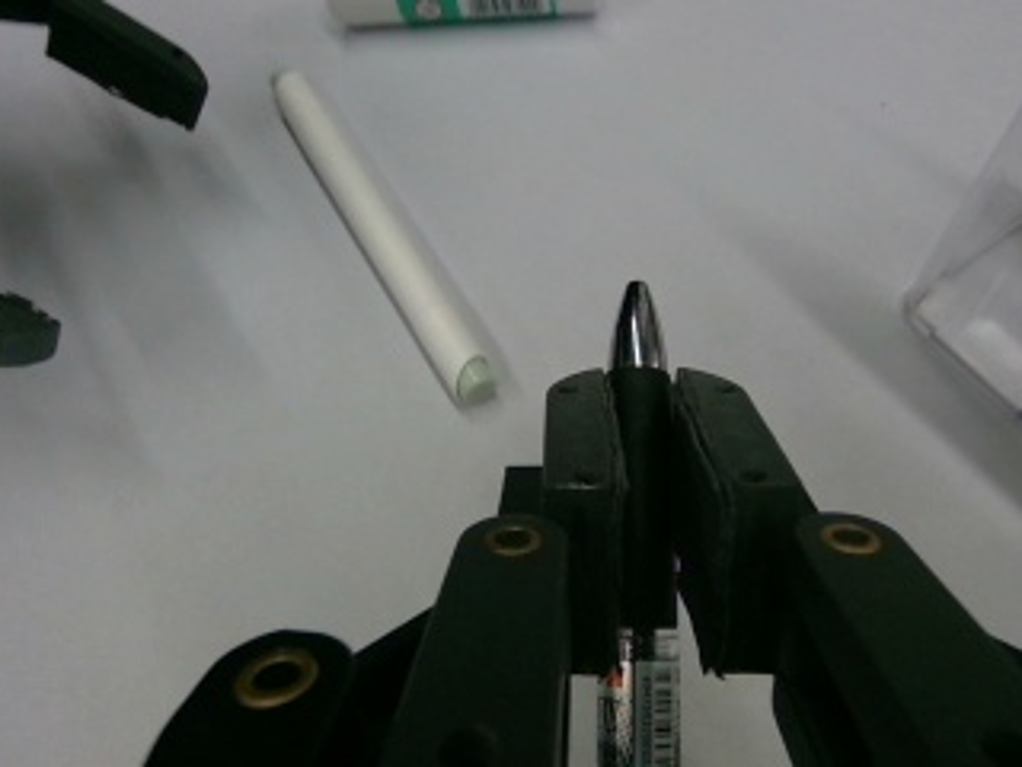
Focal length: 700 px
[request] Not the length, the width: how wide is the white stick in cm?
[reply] 1.6
